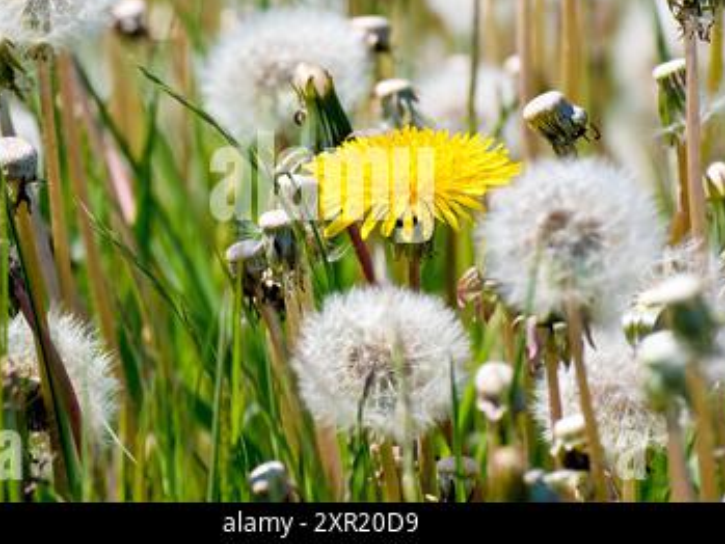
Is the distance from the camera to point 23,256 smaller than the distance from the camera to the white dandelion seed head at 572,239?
No
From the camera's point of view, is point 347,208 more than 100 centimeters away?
No
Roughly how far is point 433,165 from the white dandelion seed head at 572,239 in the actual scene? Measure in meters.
0.062 meters
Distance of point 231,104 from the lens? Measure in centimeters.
76.3 centimeters
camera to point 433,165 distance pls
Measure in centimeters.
61.7 centimeters
